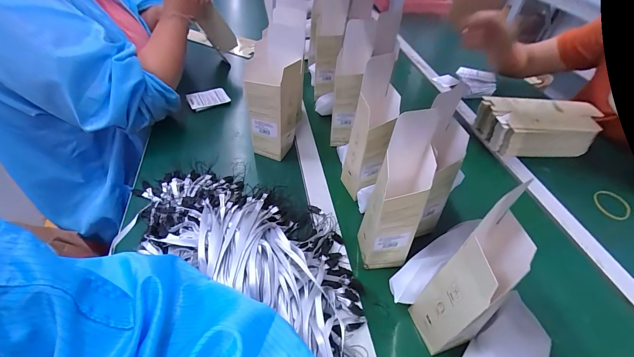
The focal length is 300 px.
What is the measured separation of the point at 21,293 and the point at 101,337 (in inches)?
2.76

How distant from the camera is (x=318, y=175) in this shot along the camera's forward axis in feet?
2.039

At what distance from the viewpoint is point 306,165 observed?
61.0cm

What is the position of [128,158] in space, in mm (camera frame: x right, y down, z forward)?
(-452, -47, 713)

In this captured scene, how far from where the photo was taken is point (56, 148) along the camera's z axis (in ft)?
2.041

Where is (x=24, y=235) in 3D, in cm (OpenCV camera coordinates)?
(-22.9, 4.5, 23.3)

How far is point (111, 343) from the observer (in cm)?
25.3

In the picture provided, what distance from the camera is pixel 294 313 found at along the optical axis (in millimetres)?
358

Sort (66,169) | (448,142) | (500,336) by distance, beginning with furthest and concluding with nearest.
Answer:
(66,169) > (448,142) > (500,336)

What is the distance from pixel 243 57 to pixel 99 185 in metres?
0.571

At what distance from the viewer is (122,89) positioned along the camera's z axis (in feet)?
1.742

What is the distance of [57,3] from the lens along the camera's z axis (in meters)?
0.512

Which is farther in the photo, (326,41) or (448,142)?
(326,41)

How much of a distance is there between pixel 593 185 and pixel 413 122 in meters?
0.610

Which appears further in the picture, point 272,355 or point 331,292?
point 331,292

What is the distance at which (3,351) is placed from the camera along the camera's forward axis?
7.94 inches

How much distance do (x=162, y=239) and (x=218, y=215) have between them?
8.4 cm

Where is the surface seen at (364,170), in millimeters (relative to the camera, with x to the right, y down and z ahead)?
(80, -14, 502)

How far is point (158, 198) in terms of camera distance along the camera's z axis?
1.651 feet

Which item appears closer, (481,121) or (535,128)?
(535,128)

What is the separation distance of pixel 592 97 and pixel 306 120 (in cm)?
81.3

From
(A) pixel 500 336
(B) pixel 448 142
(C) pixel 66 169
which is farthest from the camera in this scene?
(C) pixel 66 169

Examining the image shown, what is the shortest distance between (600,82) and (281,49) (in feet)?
2.865
